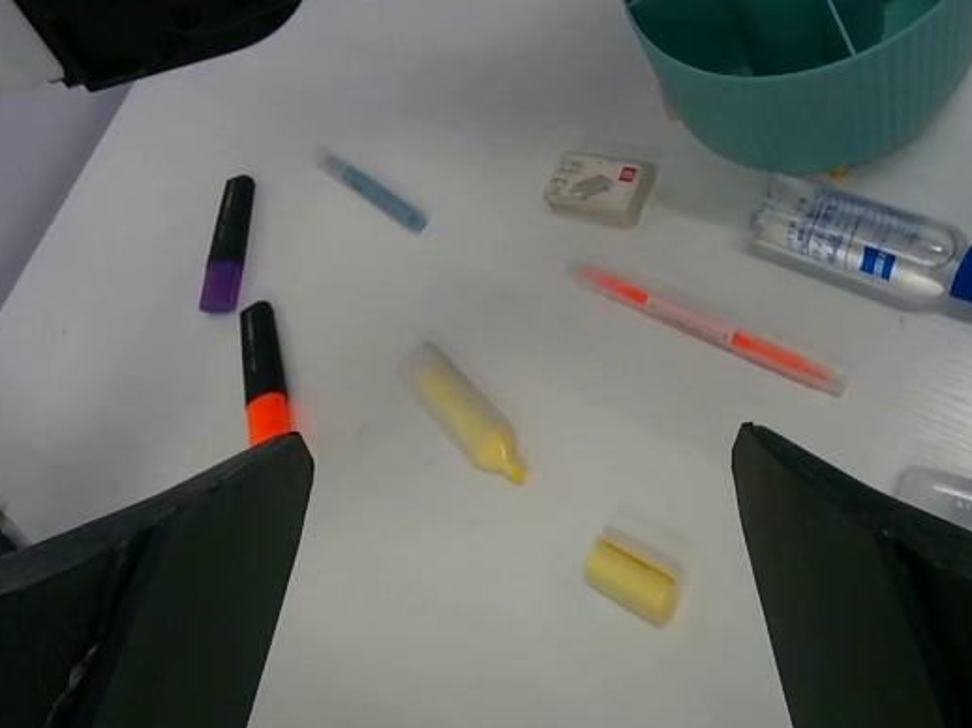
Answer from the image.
Relative to the end effector, the blue pen at (x=336, y=167) falls on the left.
The forward distance from the fingertips along the approach axis to the blue pen at (x=336, y=167) is 34.2 cm.
